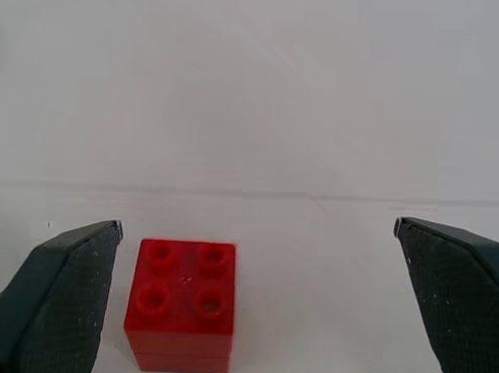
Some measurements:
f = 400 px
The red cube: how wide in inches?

1.2 inches.

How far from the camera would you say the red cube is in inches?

4.7 inches.

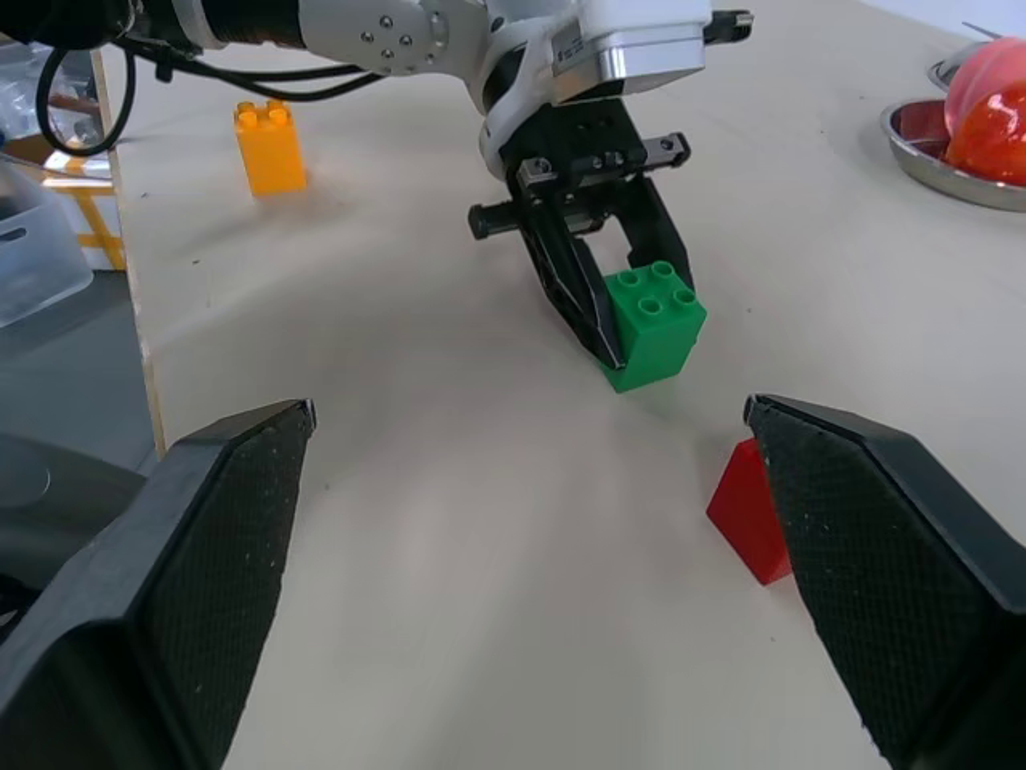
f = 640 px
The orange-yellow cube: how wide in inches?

1.2 inches.

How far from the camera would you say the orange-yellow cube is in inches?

13.3 inches.

